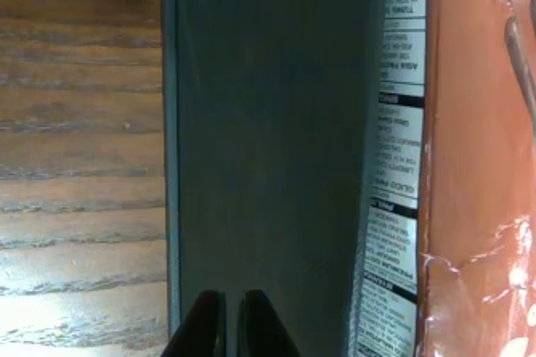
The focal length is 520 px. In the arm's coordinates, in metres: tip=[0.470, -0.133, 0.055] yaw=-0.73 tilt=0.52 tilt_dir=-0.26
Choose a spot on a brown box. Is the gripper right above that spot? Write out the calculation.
Brown box: at (519, 37)
Spot straight below the gripper: (128, 204)
Error right in the picture ≈ 0.038 m
Error up in the picture ≈ 0.051 m
Picture right, in the arm's axes = (cos(yaw), sin(yaw)) = (cos(-0.73), sin(-0.73)) = (0.745, -0.667)
Picture up, in the arm's axes = (-sin(yaw), cos(yaw)) = (0.667, 0.745)
Move = error right · picture right + error up · picture up = 0.038 · (0.745, -0.667) + 0.051 · (0.667, 0.745) = (0.062, 0.013) m
Target = tip + move = (0.470, -0.133) + (0.062, 0.013) = (0.532, -0.120) m
Length of the move = √(0.062² + 0.013²) = 0.063 m
Lined up (within 0.02 m)? 0.063 ≥ 0.02, so no
